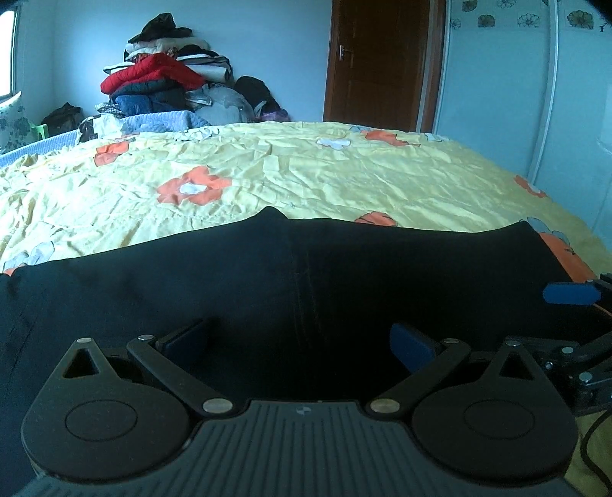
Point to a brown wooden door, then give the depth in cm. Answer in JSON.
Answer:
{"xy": [379, 65], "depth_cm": 203.4}

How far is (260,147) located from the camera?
451mm

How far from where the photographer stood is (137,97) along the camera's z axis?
51.68 inches

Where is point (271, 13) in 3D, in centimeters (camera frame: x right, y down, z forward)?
(-26.8, -200.2, 169.0)

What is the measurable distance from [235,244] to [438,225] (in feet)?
0.658

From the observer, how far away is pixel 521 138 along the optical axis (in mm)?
727

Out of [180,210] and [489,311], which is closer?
[489,311]

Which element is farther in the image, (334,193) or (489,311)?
(334,193)

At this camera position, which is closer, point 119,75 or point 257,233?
point 257,233

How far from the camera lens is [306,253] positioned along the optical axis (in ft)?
0.622

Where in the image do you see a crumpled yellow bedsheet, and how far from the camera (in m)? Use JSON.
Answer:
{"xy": [306, 179], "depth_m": 0.341}

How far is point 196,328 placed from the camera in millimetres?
123

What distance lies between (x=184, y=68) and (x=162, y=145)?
59.51 inches

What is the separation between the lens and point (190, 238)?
19.6cm

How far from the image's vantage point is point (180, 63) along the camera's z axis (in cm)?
143.8

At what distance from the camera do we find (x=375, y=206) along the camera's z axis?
295 millimetres

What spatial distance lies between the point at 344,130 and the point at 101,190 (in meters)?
0.499

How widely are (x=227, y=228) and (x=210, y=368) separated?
110 millimetres

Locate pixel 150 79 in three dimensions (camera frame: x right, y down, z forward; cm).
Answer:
(-92.2, -106.7, 128.4)
